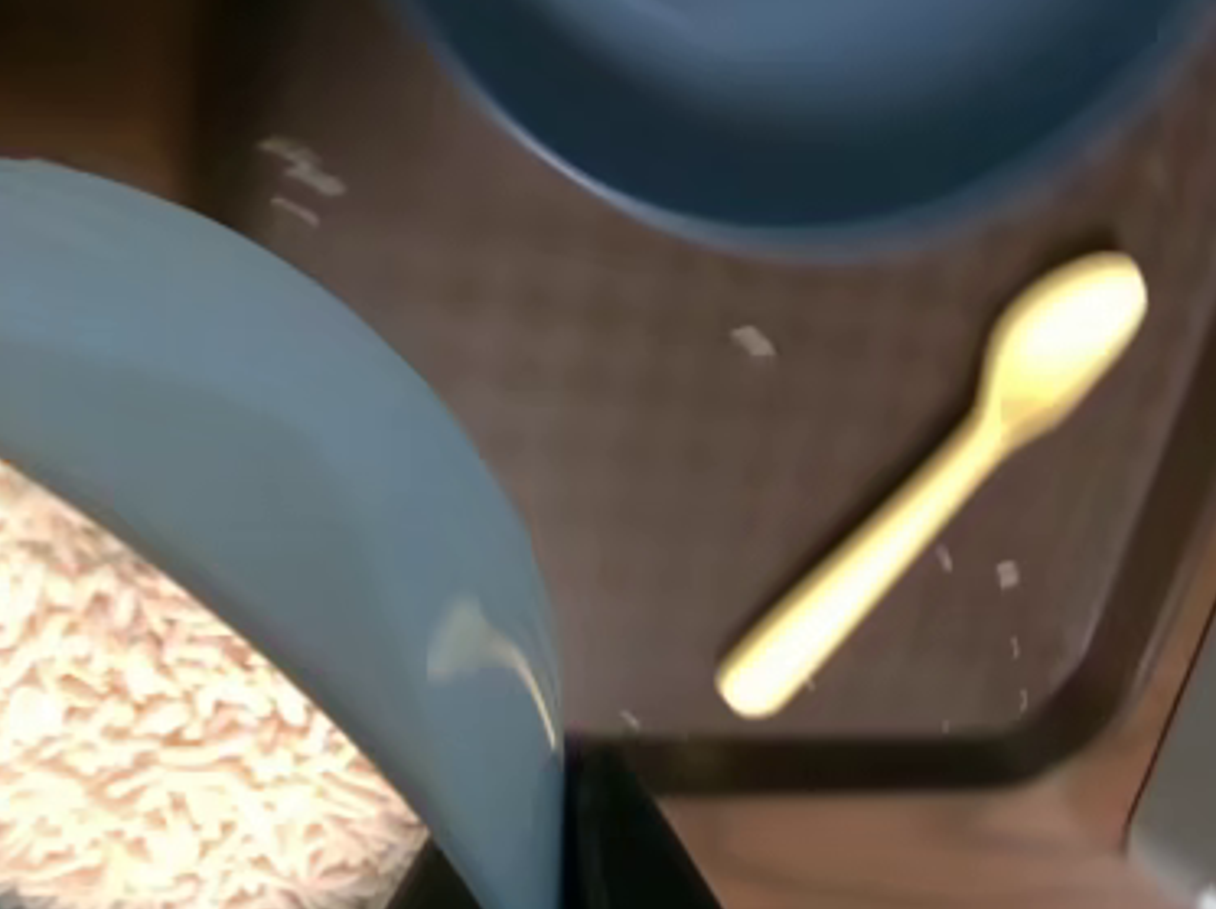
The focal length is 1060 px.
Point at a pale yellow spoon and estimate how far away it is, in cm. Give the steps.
Location: (1070, 320)
Opposite edges: (719, 689), (1132, 263)
Size in pixels = √((1132 − 719)² + (689 − 263)²) = 593 px
Physical size ≈ 16.0 cm
Distance from the camera = focal length × physical size ÷ size in pixels = 1060 × 16.0 ÷ 593 = 28.6 cm
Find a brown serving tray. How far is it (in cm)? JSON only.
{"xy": [696, 454], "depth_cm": 27.7}
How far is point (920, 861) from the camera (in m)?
0.355
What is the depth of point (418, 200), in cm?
23.7
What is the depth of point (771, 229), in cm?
20.8
